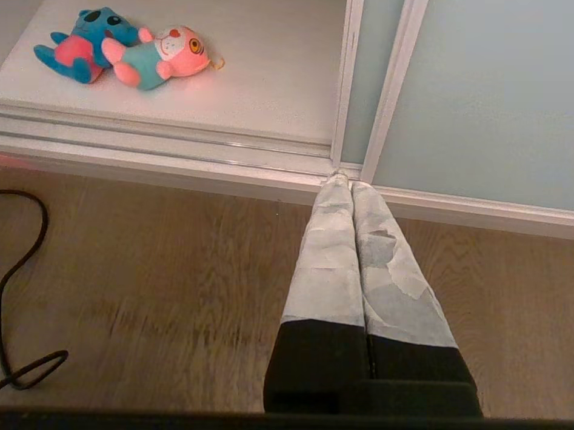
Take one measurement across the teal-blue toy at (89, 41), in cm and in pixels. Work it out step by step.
True span ≈ 17.1 cm
Opposite edges: (55, 71), (120, 15)
Span in the image = √((120 − 55)² + (71 − 15)²) = 86 px
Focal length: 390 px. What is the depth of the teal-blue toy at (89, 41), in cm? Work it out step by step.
Distance from the camera = focal length × true span / span in the image = 390 × 17.1 / 86 = 77.5 cm
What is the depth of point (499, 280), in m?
0.761
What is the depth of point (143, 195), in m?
0.797
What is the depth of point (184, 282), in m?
0.725
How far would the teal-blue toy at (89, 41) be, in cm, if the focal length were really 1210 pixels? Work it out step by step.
Distance from the camera = focal length × true span / span in the image = 1210 × 17.1 / 86 = 240.6 cm
